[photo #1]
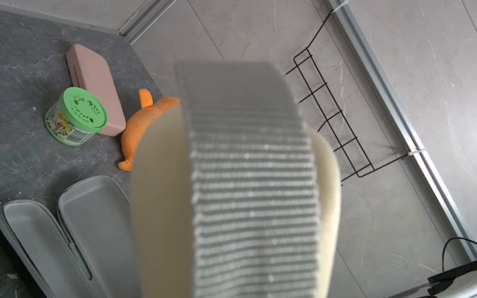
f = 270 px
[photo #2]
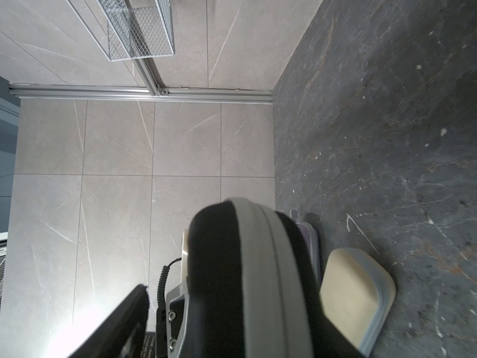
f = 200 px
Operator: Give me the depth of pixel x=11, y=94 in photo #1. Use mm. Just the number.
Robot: 381
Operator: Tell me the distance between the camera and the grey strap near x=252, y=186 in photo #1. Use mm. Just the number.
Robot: 50
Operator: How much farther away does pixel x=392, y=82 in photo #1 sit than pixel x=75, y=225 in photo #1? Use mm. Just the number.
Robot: 309
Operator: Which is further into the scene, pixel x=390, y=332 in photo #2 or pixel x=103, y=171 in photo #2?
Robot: pixel x=103, y=171 in photo #2
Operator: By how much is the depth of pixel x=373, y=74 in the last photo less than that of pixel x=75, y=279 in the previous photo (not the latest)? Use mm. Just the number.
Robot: 50
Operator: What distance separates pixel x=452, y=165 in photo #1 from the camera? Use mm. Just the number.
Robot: 675
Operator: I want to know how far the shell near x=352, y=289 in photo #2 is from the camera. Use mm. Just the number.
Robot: 245
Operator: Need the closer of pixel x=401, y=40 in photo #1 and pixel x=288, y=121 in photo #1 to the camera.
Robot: pixel x=288, y=121 in photo #1
